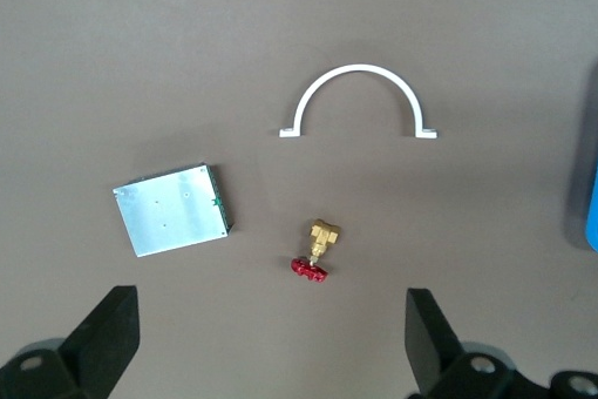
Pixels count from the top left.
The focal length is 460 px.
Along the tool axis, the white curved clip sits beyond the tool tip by 16.5 inches.
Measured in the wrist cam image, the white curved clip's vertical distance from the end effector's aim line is 1.4 inches up.
